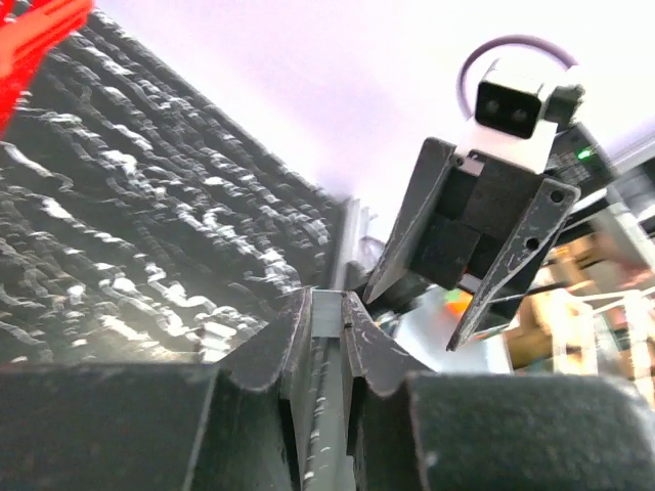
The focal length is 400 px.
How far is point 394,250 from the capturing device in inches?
10.11

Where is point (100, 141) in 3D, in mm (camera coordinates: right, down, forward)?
(-304, -143, 526)

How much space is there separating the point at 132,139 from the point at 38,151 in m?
0.13

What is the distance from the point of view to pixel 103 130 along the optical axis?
539 mm

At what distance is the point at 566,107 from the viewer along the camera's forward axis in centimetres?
24.7

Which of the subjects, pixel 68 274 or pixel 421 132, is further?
pixel 421 132

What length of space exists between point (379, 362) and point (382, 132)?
0.78m

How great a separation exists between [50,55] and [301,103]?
0.41 m

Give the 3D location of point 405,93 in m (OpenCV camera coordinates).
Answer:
(0.145, -0.294, 0.751)

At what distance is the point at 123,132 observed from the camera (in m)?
0.56

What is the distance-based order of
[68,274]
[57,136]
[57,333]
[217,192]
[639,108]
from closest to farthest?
[57,333] → [68,274] → [57,136] → [217,192] → [639,108]

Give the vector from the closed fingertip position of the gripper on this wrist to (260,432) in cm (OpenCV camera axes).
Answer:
(-0.8, 0.7, -9.3)

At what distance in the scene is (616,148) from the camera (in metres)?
0.76

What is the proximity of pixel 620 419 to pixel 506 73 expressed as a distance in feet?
0.87

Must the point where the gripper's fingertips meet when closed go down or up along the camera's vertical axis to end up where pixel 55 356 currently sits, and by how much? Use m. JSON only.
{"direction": "down", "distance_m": 0.081}

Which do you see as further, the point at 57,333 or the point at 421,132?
the point at 421,132

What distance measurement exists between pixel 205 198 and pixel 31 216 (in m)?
0.23

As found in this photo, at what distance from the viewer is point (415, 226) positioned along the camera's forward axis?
0.880 ft

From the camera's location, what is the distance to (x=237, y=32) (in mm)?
705

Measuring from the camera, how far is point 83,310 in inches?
15.95

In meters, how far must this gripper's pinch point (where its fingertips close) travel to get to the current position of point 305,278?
0.52

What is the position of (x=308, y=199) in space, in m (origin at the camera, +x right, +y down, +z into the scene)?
(-0.041, -0.098, 0.796)

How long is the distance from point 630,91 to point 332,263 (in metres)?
0.60

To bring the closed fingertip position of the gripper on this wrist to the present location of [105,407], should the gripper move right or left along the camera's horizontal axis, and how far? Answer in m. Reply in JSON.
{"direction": "left", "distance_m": 0.016}

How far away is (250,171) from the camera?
0.71 m

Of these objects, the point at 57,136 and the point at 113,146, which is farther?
the point at 113,146

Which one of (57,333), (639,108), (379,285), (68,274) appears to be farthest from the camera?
(639,108)
